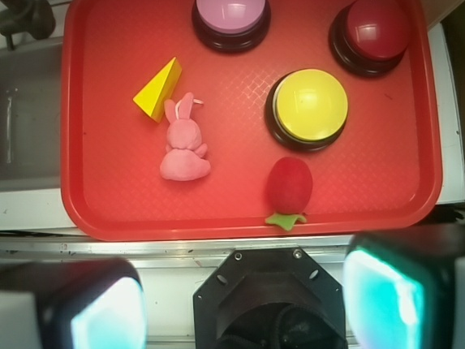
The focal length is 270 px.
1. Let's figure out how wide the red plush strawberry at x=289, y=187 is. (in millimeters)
approx. 42 millimeters
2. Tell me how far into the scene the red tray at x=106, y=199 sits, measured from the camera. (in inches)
approx. 11.2 inches
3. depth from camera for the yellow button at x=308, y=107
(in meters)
approx. 0.258 meters
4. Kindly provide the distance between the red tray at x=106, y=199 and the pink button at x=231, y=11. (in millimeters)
approx. 233 millimeters
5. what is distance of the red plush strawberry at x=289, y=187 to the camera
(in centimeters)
approx. 25.1 centimeters
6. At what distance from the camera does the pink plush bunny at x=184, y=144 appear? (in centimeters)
approx. 25.5 centimeters
